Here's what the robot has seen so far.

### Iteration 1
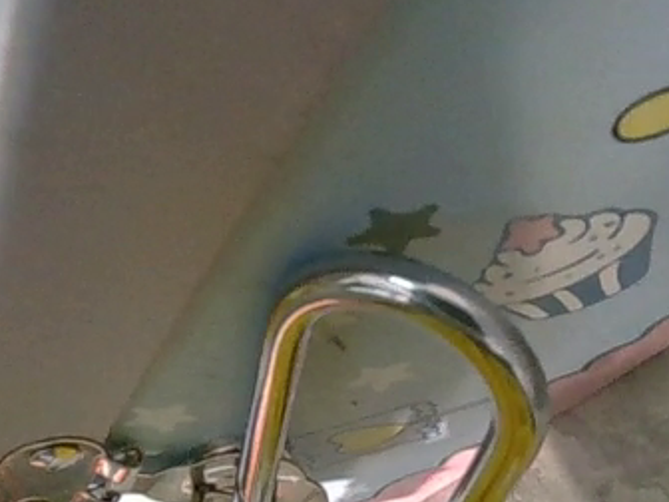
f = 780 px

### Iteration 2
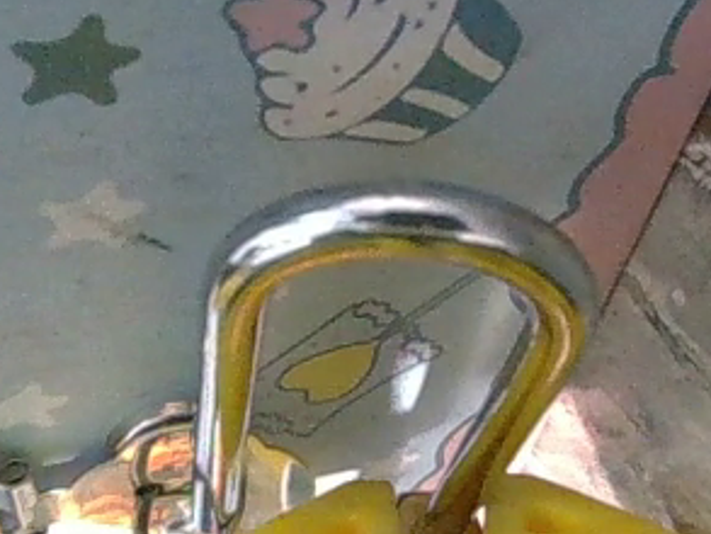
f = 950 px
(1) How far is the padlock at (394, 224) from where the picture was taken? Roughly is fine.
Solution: Approx. 6 cm
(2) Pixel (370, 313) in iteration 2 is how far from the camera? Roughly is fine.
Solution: Approx. 9 cm
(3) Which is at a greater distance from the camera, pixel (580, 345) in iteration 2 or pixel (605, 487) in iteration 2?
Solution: Pixel (605, 487) in iteration 2
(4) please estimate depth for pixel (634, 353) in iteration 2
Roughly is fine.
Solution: Approx. 9 cm
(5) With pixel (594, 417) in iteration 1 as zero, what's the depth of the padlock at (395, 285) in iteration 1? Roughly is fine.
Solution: Approx. -4 cm
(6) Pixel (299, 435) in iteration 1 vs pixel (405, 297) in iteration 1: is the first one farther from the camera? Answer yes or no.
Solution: Yes
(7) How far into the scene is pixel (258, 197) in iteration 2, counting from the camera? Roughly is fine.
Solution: Approx. 7 cm
